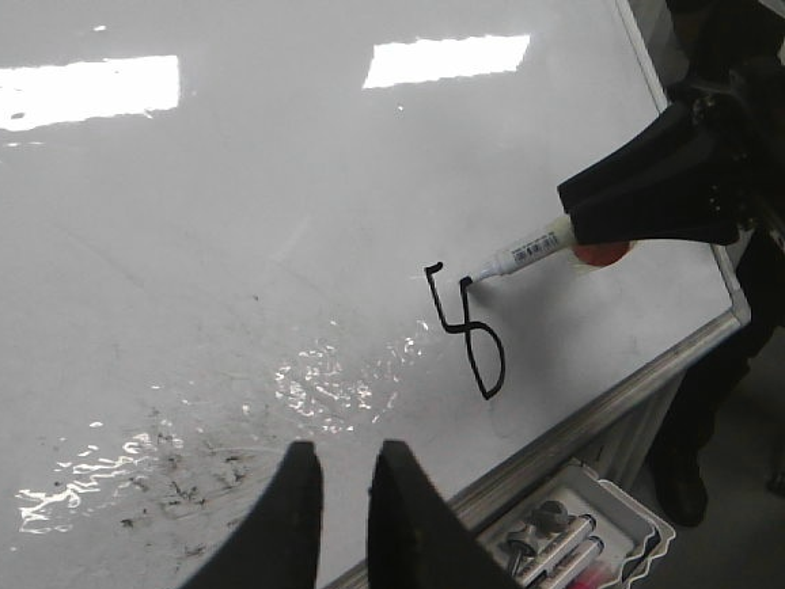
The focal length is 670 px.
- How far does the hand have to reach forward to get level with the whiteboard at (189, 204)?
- Roughly 0.179 meters.
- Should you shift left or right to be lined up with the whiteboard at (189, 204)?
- Left for the whiteboard at (189, 204).
